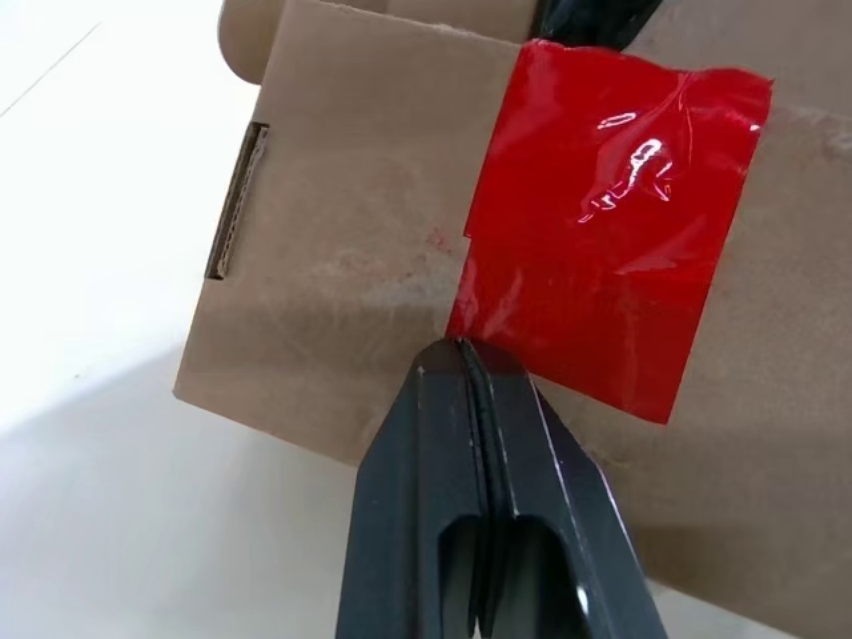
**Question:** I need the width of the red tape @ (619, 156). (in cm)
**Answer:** About 4.4 centimetres.

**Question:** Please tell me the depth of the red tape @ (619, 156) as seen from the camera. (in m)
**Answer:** The depth is 0.090 metres.

